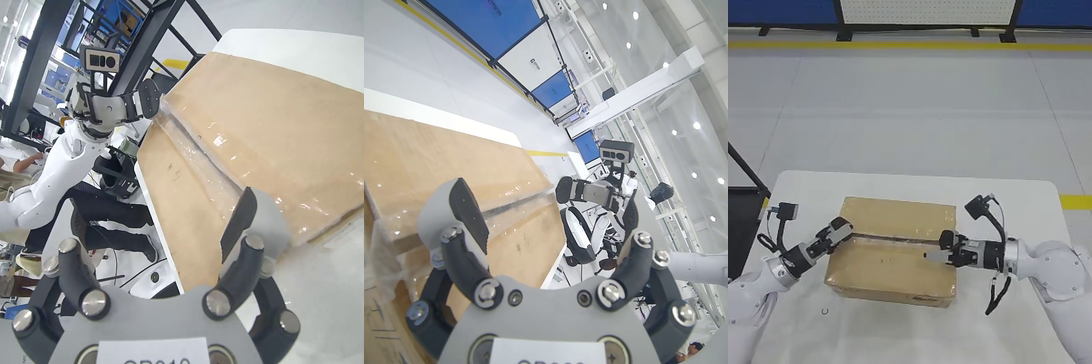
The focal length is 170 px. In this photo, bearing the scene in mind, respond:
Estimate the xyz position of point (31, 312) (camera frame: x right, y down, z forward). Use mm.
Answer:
(-60, 53, 57)

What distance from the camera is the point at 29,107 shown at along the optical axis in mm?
668

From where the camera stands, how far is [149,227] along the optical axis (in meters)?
1.307

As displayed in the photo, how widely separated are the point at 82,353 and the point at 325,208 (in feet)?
0.516

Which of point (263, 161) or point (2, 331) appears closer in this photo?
point (263, 161)

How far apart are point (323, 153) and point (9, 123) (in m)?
0.842

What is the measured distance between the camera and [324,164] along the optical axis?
0.434ft

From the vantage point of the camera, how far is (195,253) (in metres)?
0.186

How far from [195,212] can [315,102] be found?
16.0cm

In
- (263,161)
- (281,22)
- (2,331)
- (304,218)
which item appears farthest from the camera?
(281,22)

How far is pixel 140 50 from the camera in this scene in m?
0.694

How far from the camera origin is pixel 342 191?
119mm

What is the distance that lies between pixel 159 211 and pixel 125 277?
4.611 feet

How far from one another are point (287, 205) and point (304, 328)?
22.2cm

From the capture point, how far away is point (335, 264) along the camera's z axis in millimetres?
231

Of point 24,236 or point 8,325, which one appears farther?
point 24,236

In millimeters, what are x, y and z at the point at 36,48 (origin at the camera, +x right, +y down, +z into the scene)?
(-465, -430, 450)

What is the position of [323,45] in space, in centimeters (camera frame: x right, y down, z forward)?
(28.0, -26.9, 31.7)

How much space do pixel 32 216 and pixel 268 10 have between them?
2.008 m

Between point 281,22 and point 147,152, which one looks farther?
point 281,22

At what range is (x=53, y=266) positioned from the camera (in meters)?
0.067

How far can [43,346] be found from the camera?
0.172 ft

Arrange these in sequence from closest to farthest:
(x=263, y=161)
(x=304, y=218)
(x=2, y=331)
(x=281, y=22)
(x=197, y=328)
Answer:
(x=197, y=328)
(x=304, y=218)
(x=263, y=161)
(x=2, y=331)
(x=281, y=22)
